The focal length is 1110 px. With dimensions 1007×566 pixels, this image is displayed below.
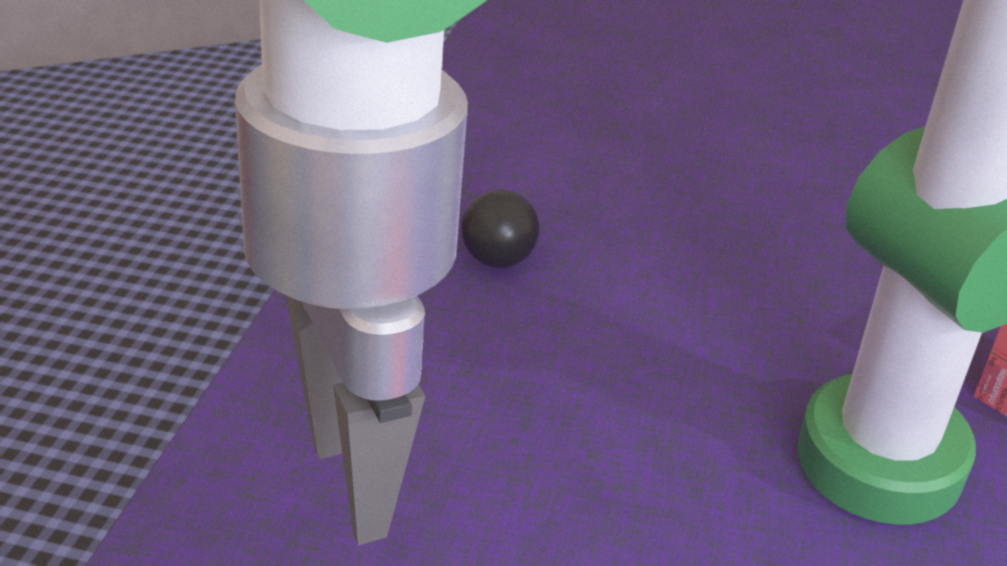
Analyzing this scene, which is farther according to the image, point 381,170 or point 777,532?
point 777,532

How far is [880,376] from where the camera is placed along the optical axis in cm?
59.9

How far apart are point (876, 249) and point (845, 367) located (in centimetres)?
18.9

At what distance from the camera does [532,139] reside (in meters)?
0.95

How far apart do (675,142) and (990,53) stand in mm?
482

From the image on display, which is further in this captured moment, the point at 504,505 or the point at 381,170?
the point at 504,505

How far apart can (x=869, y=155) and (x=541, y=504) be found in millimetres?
479

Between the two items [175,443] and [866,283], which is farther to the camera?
[866,283]

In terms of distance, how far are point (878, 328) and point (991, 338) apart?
8.50 inches

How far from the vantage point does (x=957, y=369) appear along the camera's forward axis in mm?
584

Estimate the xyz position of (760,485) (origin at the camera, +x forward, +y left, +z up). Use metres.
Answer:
(0.654, -0.152, -0.120)

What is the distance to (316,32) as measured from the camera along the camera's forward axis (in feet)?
1.04

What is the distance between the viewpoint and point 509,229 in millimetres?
777

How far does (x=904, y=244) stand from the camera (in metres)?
0.54

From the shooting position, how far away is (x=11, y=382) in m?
1.78

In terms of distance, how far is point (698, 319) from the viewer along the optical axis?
2.530 feet

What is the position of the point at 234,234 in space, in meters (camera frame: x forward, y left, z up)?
(2.100, 0.509, 0.092)
